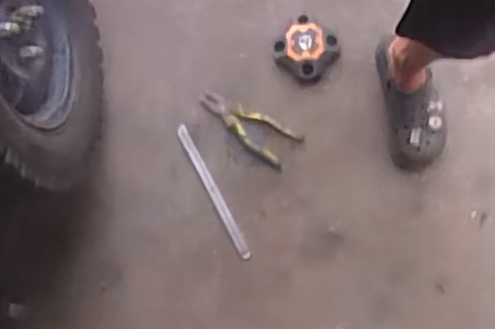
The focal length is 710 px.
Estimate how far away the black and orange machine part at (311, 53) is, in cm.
130.2
